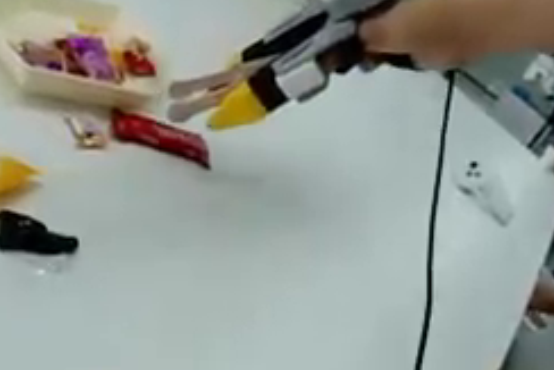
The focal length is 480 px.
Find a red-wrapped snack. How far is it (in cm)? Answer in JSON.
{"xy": [137, 128], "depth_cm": 38.7}
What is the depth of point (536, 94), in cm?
430.0
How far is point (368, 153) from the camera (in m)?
0.67
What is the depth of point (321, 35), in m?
0.34
